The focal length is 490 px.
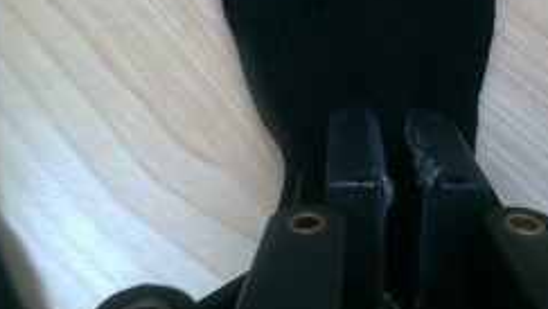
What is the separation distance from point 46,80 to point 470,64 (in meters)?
0.101

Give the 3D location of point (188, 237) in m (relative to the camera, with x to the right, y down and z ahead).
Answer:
(-0.019, 0.019, 0.115)

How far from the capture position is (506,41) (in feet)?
0.372

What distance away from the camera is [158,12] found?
0.128 meters

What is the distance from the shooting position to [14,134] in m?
0.125

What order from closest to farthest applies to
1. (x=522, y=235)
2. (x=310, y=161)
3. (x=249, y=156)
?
(x=522, y=235), (x=310, y=161), (x=249, y=156)

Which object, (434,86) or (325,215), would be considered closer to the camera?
(325,215)

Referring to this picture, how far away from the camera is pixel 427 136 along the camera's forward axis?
0.272 ft

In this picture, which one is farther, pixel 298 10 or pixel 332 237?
pixel 298 10

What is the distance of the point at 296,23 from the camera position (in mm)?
102

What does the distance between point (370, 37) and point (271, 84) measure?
0.022m

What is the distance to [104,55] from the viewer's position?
0.416 ft

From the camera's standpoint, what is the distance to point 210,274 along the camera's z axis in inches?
4.44

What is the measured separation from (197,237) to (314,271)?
58 millimetres

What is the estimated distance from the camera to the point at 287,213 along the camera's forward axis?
7.4 cm

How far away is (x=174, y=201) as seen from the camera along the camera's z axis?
117 millimetres

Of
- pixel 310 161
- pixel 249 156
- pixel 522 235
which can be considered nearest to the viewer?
pixel 522 235

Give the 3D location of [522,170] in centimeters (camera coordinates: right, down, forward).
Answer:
(5.8, 0.4, 10.9)

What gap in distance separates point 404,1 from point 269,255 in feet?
0.208

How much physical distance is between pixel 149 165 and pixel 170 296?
60 mm

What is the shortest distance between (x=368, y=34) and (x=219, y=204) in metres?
0.051

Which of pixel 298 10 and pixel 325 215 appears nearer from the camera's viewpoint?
pixel 325 215

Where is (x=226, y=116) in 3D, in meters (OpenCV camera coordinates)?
(-0.011, -0.009, 0.120)
